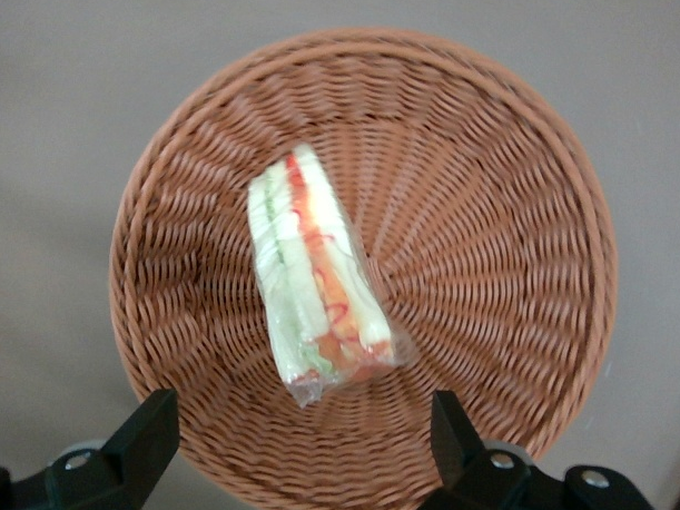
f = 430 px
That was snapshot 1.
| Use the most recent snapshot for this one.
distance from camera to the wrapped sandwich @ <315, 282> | 19.1 cm. |
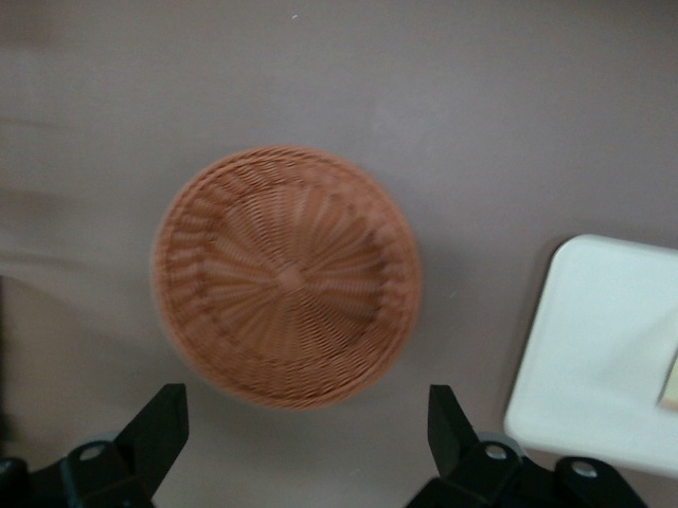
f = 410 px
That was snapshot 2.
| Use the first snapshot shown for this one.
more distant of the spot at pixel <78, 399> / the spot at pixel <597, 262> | The spot at pixel <78, 399>. |
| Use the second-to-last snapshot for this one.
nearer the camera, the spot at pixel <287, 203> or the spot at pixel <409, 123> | The spot at pixel <287, 203>. |
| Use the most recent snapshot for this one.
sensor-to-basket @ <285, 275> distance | 48.6 cm. |
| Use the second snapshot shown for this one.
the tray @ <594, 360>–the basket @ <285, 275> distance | 38.2 cm. |
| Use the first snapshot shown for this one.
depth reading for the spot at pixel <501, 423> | 27.6 cm. |
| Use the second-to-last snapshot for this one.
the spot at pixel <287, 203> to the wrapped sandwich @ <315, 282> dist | 6.1 cm. |
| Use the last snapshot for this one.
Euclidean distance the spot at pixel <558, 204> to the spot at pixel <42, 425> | 73.2 cm. |
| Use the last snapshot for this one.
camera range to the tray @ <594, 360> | 48.8 cm. |
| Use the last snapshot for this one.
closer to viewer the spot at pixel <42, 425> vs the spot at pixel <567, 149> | The spot at pixel <567, 149>. |
